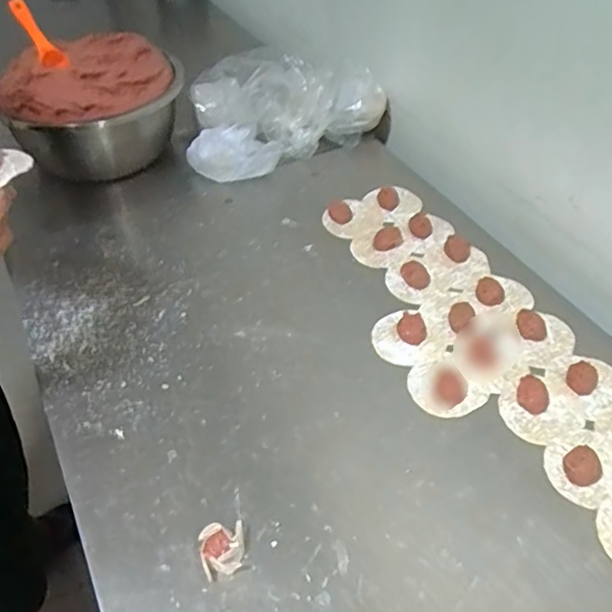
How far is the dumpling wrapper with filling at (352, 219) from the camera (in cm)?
84.6
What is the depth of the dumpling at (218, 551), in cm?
50.8
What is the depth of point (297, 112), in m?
0.871
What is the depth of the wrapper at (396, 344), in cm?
68.7
